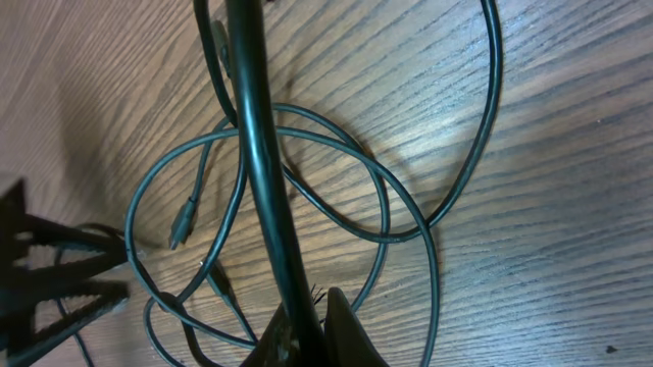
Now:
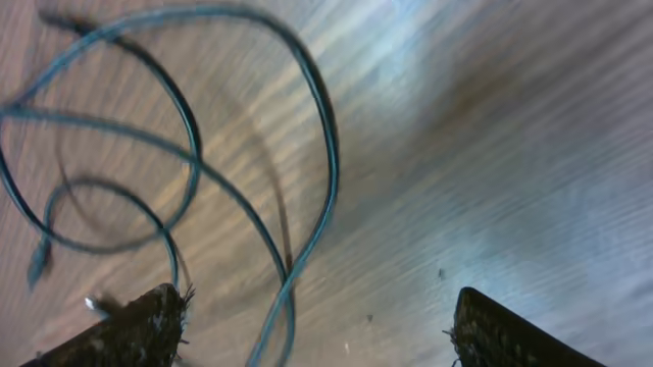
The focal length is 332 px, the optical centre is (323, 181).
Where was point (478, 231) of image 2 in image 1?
out of view
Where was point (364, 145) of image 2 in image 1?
[569, 189]
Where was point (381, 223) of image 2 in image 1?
[553, 275]
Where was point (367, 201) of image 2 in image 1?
[547, 248]
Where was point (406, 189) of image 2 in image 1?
[604, 248]
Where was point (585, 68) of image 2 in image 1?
out of view
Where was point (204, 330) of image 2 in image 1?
hidden
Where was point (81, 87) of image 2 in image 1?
hidden
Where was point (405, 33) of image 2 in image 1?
out of view
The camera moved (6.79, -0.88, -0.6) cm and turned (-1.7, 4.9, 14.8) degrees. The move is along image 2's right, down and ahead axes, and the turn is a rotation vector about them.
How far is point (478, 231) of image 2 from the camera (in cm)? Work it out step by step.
In image 1: out of view, so can't triangulate
Estimated depth ≈ 14.6 cm
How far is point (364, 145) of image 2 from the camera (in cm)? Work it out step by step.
In image 1: (569, 189)
Lens distortion: small
Corrected for the turn = (569, 189) rotated by (1.7, -4.9, -14.8) degrees = (521, 123)
Shift in x = 521 − 364 = 157 px
Pixels from centre = 521 − 323 = 198 px
Depth = (focal length × move right − pixels from centre × move ahead) / shift = (332 × 6.79 − 198 × (-0.6)) / 157 = (2254.28 − (-118.8)) / 157 = 2373.08 / 157 = 15.1 cm
